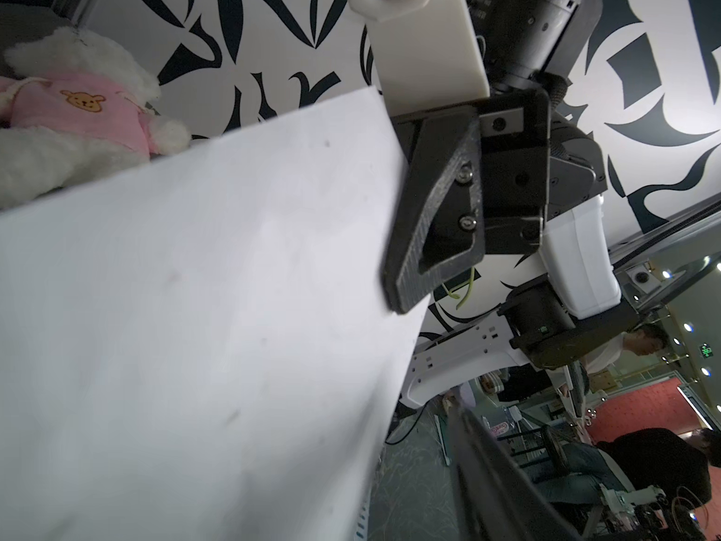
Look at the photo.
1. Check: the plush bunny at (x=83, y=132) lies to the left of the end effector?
Yep
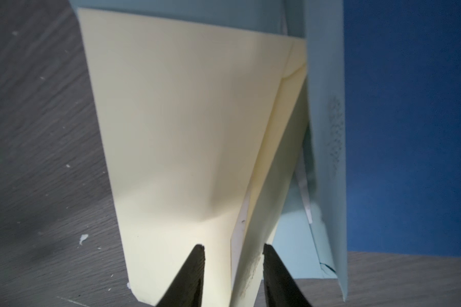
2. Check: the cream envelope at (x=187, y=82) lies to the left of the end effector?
Yep
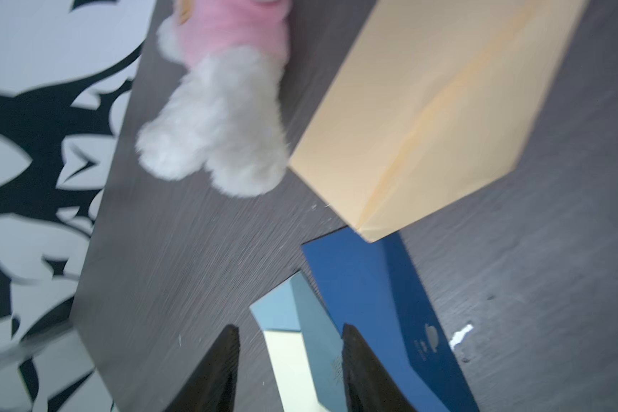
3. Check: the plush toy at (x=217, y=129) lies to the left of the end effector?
Yep
